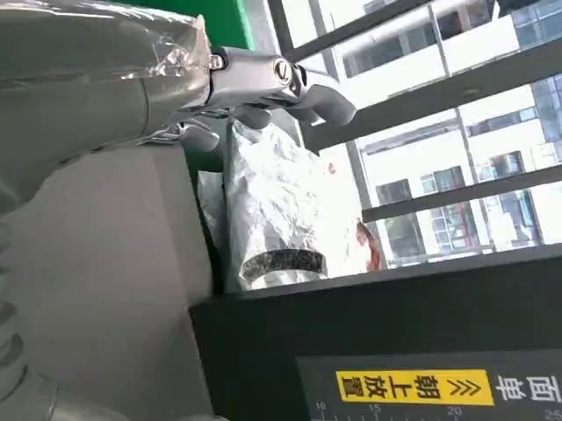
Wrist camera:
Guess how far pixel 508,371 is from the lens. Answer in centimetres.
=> 19.8 centimetres
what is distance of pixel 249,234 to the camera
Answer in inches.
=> 13.7 inches
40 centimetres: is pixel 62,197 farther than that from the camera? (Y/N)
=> N
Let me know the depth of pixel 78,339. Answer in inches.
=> 8.2 inches
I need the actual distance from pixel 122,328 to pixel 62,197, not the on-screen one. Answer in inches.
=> 3.5 inches
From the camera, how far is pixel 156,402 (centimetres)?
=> 24.5 centimetres
